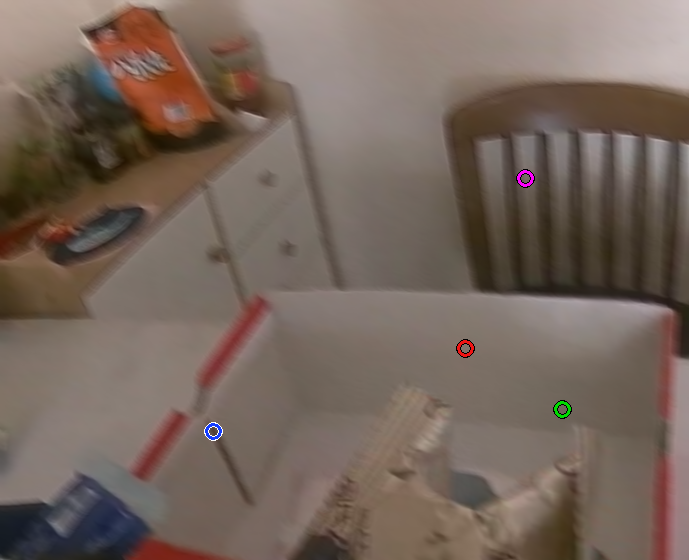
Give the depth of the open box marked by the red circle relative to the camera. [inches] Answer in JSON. {"value_in": 17.1}
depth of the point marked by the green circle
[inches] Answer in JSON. {"value_in": 16.9}
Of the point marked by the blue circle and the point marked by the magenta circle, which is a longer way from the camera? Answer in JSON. {"value": "point marked by the magenta circle"}
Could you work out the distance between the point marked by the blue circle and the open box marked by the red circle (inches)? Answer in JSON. {"value_in": 6.6}
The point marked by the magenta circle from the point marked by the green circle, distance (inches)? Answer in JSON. {"value_in": 28.6}
